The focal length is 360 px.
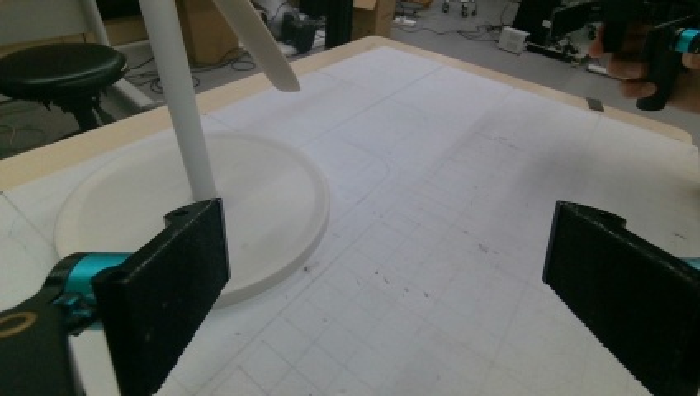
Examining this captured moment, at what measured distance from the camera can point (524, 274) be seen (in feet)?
0.923

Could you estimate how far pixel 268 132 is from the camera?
407 mm

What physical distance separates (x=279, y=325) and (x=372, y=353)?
0.062 meters

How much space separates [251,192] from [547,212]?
0.911 feet

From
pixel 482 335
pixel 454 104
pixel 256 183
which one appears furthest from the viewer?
pixel 454 104

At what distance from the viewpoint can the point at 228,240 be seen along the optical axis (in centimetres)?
26.9

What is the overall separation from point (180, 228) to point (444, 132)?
0.410 meters

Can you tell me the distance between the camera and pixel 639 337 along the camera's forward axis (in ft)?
0.217

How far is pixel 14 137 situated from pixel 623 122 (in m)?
2.063

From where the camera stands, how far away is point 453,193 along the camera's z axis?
0.352 m

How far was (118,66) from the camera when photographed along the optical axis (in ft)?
3.322

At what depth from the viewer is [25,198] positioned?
298 mm

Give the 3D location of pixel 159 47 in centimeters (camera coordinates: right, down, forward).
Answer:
(-11.7, -9.3, 21.8)

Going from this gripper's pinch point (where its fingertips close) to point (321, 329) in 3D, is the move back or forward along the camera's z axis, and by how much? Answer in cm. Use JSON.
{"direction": "forward", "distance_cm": 11.9}

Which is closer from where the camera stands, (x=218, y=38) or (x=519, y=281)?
(x=519, y=281)

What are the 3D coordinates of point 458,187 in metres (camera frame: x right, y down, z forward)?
(0.109, -0.011, 0.361)

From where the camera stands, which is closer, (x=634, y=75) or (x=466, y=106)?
(x=634, y=75)

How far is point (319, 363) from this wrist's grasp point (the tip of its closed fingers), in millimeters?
140

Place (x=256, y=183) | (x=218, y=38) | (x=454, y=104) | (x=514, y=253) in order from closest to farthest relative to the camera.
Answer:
(x=514, y=253) → (x=256, y=183) → (x=454, y=104) → (x=218, y=38)

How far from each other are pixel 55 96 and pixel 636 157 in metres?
1.262

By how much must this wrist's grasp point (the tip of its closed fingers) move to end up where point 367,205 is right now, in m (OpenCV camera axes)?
(0.006, -0.001, 0.215)

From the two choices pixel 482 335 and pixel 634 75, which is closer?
pixel 482 335

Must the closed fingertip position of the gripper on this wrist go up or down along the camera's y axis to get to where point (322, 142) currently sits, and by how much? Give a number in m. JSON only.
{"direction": "up", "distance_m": 0.069}

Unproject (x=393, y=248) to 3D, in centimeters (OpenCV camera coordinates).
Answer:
(3.5, 4.1, 29.2)

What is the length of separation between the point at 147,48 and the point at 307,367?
263.4cm

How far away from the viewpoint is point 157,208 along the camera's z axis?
0.287 metres

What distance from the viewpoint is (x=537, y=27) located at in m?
2.902
